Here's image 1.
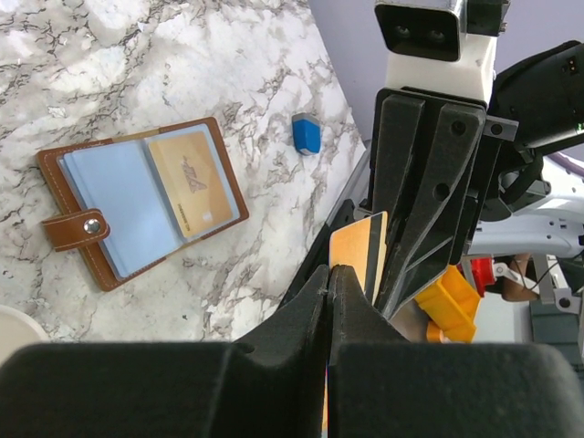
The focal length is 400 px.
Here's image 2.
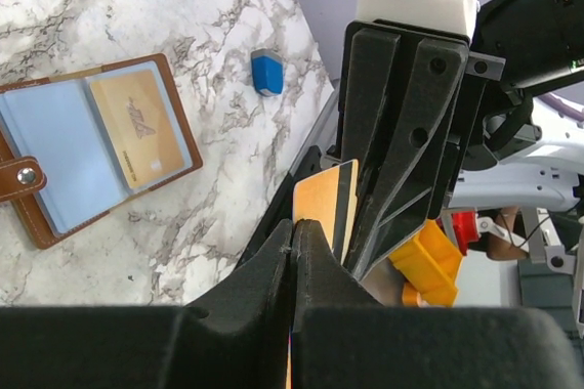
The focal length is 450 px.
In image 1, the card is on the left.
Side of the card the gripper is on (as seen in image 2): right
